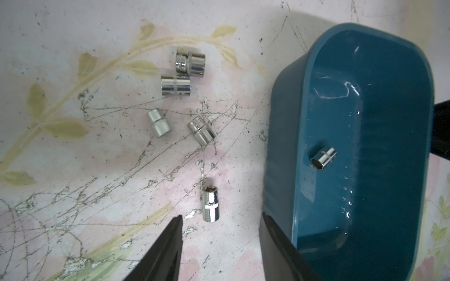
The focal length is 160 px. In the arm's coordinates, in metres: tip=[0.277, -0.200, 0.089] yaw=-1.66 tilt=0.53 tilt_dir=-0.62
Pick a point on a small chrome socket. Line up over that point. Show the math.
Small chrome socket: at (161, 128)
Going straight down, the gripper lands at: (203, 189)
Offset right in the picture ≈ -0.038 m
Offset up in the picture ≈ 0.057 m
Picture right, in the arm's axes = (cos(yaw), sin(yaw)) = (cos(-1.66), sin(-1.66)) = (-0.089, -0.996)
Picture up, in the arm's axes = (-sin(yaw), cos(yaw)) = (0.996, -0.089)
Move = offset right × picture right + offset up × picture up = -0.038 × (-0.089, -0.996) + 0.057 × (0.996, -0.089) = (0.060, 0.033) m
Target = tip + move = (0.277, -0.200) + (0.060, 0.033) = (0.337, -0.167) m
Distance to move = √(0.060² + 0.033²) = 0.068 m
Lined up before the move (within 0.02 m)? 0.068 ≥ 0.02, so no
